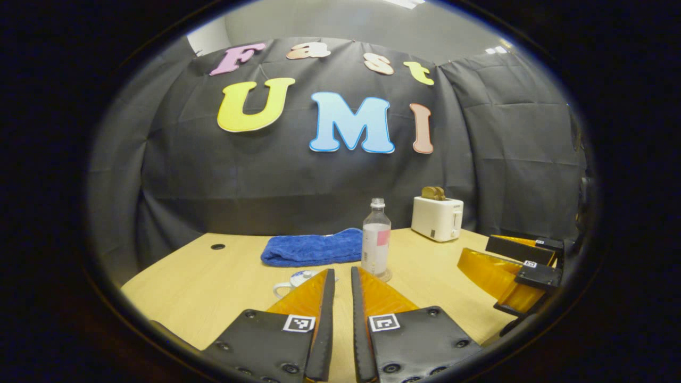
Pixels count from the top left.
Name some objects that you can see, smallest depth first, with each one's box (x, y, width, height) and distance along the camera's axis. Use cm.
white mug: [273, 270, 46, 29], 26.0 cm
clear plastic bottle: [361, 198, 30, 82], 33.8 cm
blue towel: [261, 228, 101, 39], 50.3 cm
white toaster: [411, 197, 52, 45], 52.6 cm
yellow letter U: [217, 78, 78, 54], 53.9 cm
blue letter M: [310, 92, 85, 61], 66.8 cm

